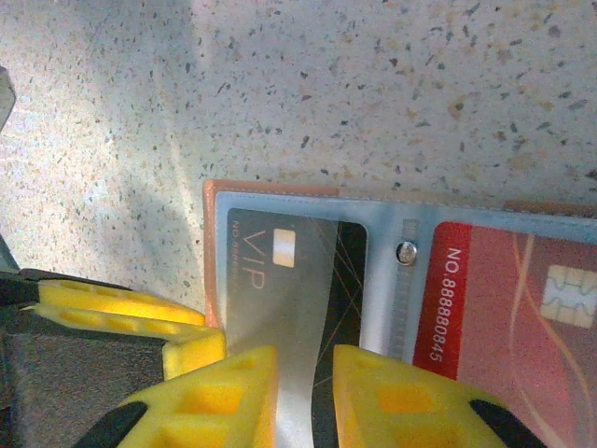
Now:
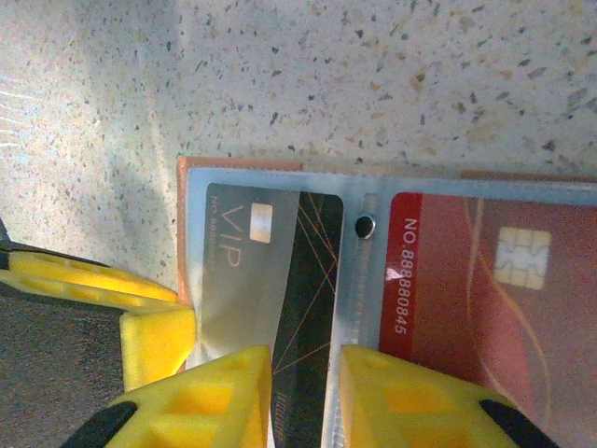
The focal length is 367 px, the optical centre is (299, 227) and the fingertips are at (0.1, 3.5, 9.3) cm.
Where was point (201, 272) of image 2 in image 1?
[225, 293]
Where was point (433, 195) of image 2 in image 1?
[478, 227]
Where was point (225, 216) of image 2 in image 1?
[247, 240]
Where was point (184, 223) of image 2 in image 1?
[212, 245]
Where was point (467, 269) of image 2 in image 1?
[512, 302]
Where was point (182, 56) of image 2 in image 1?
[202, 78]
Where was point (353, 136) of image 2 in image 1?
[389, 161]
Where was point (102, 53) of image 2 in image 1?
[113, 73]
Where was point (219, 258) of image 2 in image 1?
[243, 280]
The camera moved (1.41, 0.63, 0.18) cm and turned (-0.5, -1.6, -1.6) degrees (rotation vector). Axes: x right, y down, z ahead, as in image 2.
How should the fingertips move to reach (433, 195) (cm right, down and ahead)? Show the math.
Same point in image 1: (478, 227)
Lens distortion: small
Without the rotation = (478, 227) rotated by (0.5, 1.6, 1.6) degrees = (491, 229)
Shift in x = 491 − 433 = 58 px
Pixels from centre = 491 − 299 = 192 px
Depth = (focal length × move right − pixels from centre × move ahead) ÷ shift = (367 × 1.41 − 192 × 0.18) ÷ 58 = (517.47 − 34.56) ÷ 58 = 482.91 ÷ 58 = 8.3 cm
Right of the camera = (x − centre x) × depth ÷ focal length = (433 − 299) × 8.3 ÷ 367 = 3.0 cm
Down from the camera = (y − centre y) × depth ÷ focal length = (195 − 227) × 8.3 ÷ 367 = -0.7 cm
From the fingertips = (right, down, depth) − fingertips = (3.0, -0.7, 8.3) − (0.1, 3.5, 9.3) = (2.9, -4.2, -1.0) cm
Between the fingers? no
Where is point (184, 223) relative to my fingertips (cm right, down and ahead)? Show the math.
Same point in image 1: (212, 245)
Lens distortion: small
Without the rotation = (212, 245) rotated by (0.5, 1.6, 1.6) degrees = (222, 239)
Shift in x = 222 − 184 = 38 px
Pixels from centre = 222 − 299 = -77 px
Depth = (focal length × move right − pixels from centre × move ahead) ÷ shift = (367 × 1.41 − (-77) × 0.18) ÷ 38 = (517.47 − (-13.86)) ÷ 38 = 531.33 ÷ 38 = 14.0 cm
Right of the camera = (x − centre x) × depth ÷ focal length = (184 − 299) × 14.0 ÷ 367 = -4.4 cm
Down from the camera = (y − centre y) × depth ÷ focal length = (223 − 227) × 14.0 ÷ 367 = -0.2 cm
From the fingertips = (right, down, depth) − fingertips = (-4.4, -0.2, 14.0) − (0.1, 3.5, 9.3) = (-4.5, -3.7, 4.7) cm
Between the fingers? no
